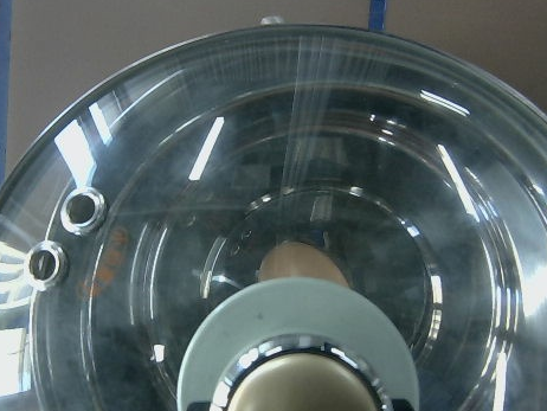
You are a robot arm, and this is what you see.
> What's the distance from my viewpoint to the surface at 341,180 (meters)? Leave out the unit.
0.276
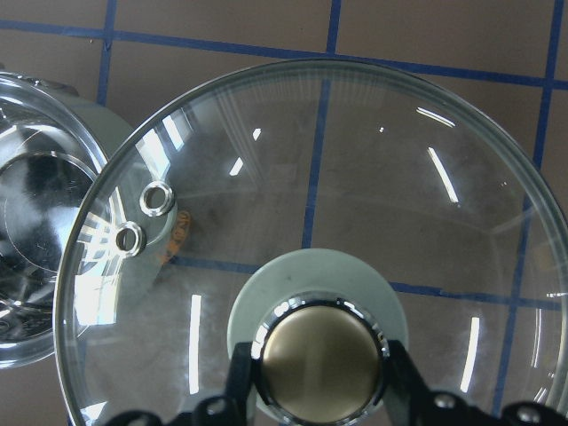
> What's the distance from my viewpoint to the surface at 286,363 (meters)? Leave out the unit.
0.138
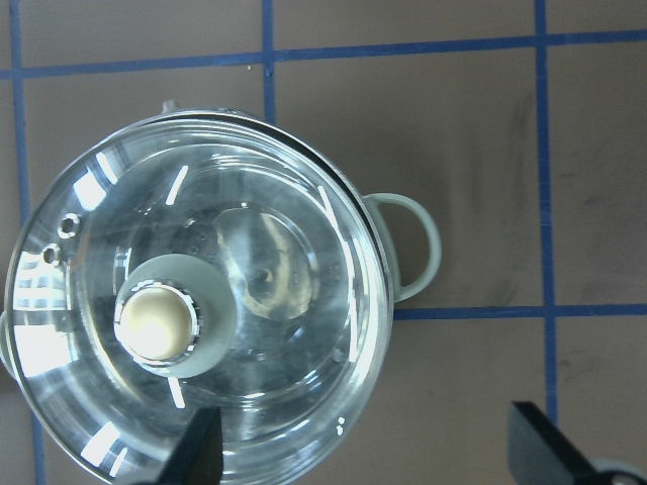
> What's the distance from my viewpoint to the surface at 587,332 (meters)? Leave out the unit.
0.409
